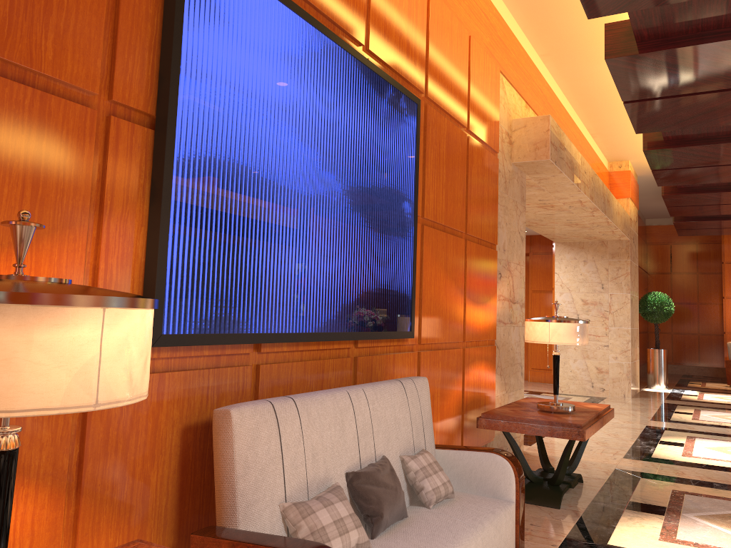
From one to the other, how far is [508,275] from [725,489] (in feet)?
7.83

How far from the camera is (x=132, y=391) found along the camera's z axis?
102 centimetres

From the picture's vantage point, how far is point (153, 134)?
2097 millimetres

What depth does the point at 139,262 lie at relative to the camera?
6.67 feet

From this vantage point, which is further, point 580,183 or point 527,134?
point 580,183

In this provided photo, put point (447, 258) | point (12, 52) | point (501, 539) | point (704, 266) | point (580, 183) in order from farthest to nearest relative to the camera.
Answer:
point (704, 266) → point (580, 183) → point (447, 258) → point (501, 539) → point (12, 52)

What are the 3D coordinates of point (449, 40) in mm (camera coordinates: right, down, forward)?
(595, -1479, 4487)

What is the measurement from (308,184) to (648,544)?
2873 mm

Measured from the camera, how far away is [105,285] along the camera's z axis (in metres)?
1.92

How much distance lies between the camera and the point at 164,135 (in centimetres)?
207

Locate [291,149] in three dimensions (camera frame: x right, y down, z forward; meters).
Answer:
(-0.31, -0.42, 2.69)

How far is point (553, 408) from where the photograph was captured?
4.50 meters

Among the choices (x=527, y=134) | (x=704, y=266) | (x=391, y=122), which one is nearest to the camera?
(x=391, y=122)

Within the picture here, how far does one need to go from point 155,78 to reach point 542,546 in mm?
3160

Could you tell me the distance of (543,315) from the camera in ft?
42.7

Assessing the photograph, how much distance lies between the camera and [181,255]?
2.12 meters

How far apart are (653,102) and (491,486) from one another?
4134 millimetres

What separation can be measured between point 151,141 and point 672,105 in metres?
5.24

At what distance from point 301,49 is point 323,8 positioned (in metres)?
0.38

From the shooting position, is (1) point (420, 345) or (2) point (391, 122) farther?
(1) point (420, 345)

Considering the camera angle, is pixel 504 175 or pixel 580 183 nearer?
pixel 504 175

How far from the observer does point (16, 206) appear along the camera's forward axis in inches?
66.2

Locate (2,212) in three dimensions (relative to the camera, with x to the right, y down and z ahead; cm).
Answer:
(-94, -9, 165)
